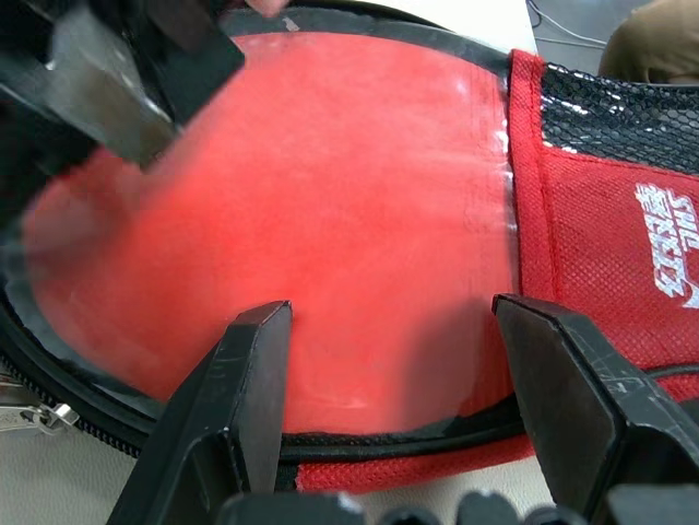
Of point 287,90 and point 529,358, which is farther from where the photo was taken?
point 287,90

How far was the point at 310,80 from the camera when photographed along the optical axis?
0.481ft

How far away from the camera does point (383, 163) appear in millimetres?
132

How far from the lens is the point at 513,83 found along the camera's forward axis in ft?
0.476

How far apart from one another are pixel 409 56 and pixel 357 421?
12.6 centimetres

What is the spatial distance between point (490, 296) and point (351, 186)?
0.050 meters

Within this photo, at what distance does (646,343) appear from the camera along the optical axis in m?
0.102

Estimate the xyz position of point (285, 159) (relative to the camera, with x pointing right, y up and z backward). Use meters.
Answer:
(-0.020, 0.033, -0.129)

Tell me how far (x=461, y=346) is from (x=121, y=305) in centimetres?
8.2

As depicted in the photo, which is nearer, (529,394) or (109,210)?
(529,394)

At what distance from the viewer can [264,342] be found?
84 millimetres

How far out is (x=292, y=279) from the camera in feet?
0.369

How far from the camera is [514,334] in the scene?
9.9 cm

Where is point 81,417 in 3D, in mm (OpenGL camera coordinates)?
(-56, -30, -88)

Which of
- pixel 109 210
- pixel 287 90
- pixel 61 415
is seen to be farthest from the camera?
pixel 287 90

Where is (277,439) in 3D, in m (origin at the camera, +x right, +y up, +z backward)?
(-0.015, -0.034, -0.086)

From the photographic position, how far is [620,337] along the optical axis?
4.05 inches

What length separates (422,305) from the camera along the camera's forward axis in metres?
0.112

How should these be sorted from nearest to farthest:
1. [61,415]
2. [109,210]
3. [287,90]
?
1. [61,415]
2. [109,210]
3. [287,90]

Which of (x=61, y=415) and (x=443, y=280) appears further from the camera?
(x=443, y=280)

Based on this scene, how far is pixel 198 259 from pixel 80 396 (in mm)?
40

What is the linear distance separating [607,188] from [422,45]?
82mm

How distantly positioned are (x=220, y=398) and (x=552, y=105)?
13.7 cm
